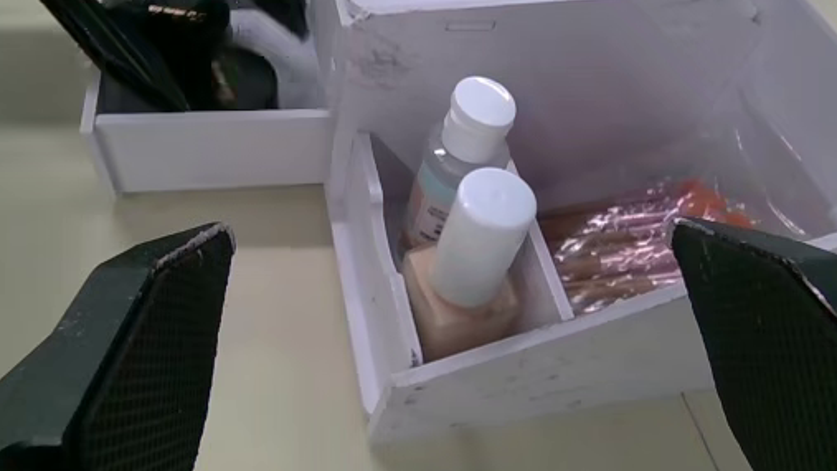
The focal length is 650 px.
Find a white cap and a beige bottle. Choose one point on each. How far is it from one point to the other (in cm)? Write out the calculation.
White cap: pixel (492, 212), depth ≈ 18.8 cm
Beige bottle: pixel (459, 288), depth ≈ 20.7 cm
Difference in the image plane ≈ 2.6 cm
Depth difference = 20.7 − 18.8 = 1.9 cm
Total distance = √(difference in the image plane² + depth difference²) = √(2.6² + 1.9²) = 3.2 cm
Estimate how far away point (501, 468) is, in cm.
24.3
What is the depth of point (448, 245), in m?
0.202
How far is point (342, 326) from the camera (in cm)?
27.1
